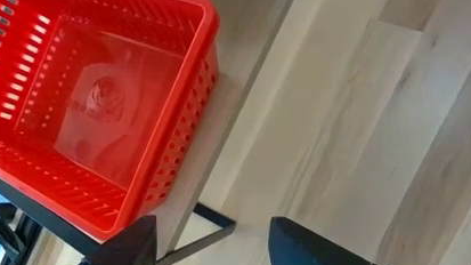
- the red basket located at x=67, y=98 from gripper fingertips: 180 mm
